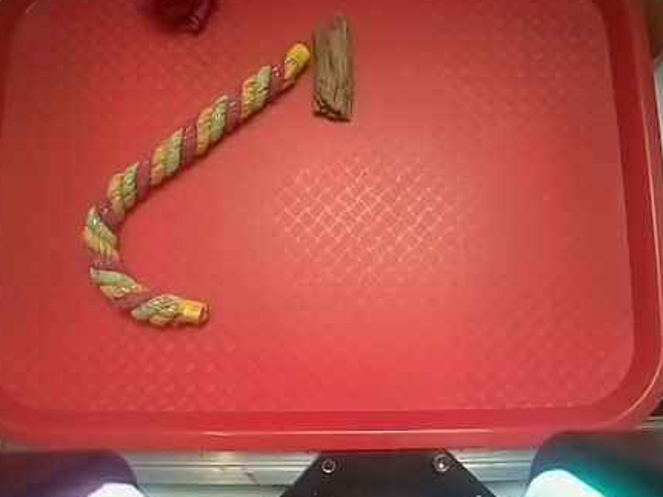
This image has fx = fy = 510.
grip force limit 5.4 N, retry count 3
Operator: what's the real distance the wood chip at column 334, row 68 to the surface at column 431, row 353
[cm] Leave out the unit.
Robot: 17.1
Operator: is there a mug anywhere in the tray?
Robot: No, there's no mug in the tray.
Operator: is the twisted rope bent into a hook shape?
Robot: Yes, it curves round into a hook.
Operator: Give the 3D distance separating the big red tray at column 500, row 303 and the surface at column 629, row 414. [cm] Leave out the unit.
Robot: 9.2
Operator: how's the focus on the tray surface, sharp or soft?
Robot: a bit soft and grainy
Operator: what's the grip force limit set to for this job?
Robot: 5.4 N
